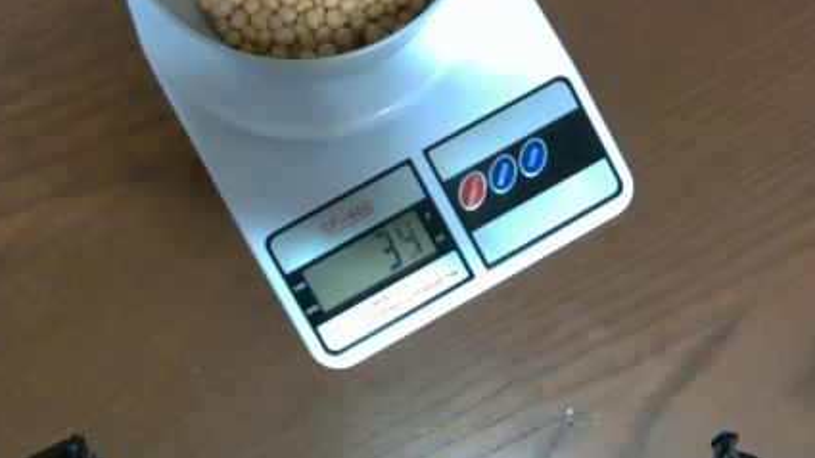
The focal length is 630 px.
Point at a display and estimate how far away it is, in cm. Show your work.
Position in the image: (397, 244)
Endpoints: (314, 291), (426, 230)
Span in the image = √((426 − 314)² + (291 − 230)²) = 128 px
Real span ≈ 5.1 cm
Depth = focal length × real span / span in the image = 630 × 5.1 / 128 = 25.1 cm
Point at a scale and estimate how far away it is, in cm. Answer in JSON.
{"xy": [411, 158], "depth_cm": 25.1}
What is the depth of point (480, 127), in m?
0.253
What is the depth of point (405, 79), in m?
0.235
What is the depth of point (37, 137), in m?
0.269
